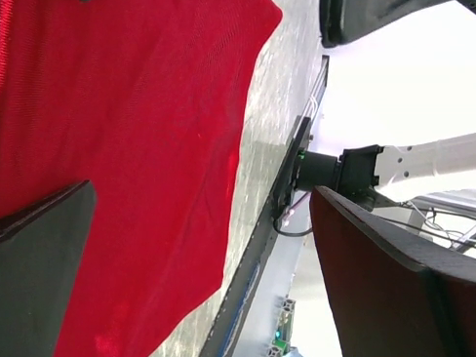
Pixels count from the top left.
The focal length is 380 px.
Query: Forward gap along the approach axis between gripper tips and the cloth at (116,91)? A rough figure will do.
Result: Roughly 4cm.
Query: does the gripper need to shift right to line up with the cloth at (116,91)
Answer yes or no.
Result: No.
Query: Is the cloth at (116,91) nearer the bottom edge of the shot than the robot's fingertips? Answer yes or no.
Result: No.
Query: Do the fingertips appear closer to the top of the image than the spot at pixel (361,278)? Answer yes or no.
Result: Yes.
